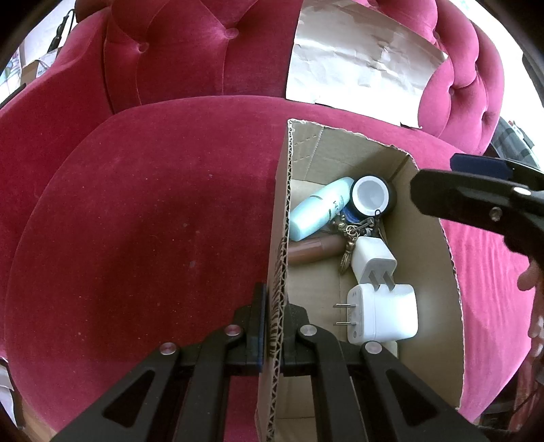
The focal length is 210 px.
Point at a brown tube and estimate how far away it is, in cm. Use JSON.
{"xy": [314, 249], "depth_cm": 14.9}
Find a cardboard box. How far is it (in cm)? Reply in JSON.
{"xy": [318, 154], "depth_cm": 17.0}
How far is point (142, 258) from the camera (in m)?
0.150
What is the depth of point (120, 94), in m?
0.289
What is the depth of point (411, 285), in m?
0.135
